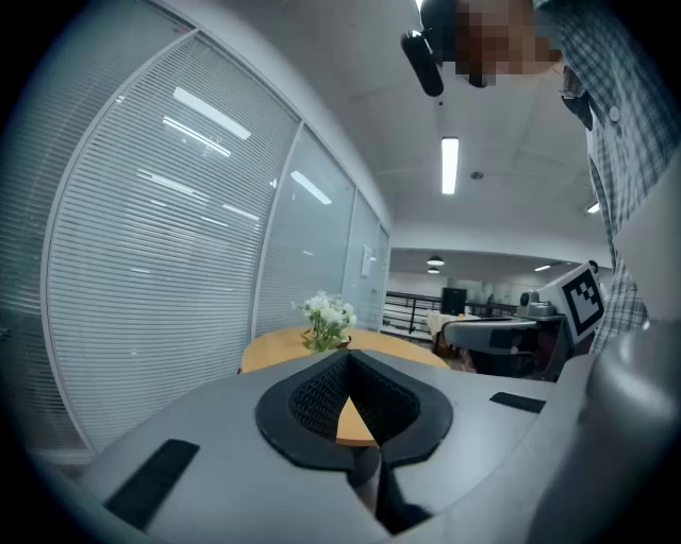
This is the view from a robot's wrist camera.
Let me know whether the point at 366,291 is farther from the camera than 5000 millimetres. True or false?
false
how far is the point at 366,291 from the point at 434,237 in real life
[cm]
approx. 203.5 centimetres
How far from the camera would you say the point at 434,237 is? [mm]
approx. 3196 millimetres
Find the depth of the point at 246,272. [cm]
approx. 88.1 centimetres
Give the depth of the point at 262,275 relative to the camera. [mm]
approx. 970 millimetres
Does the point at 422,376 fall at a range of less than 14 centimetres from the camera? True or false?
true
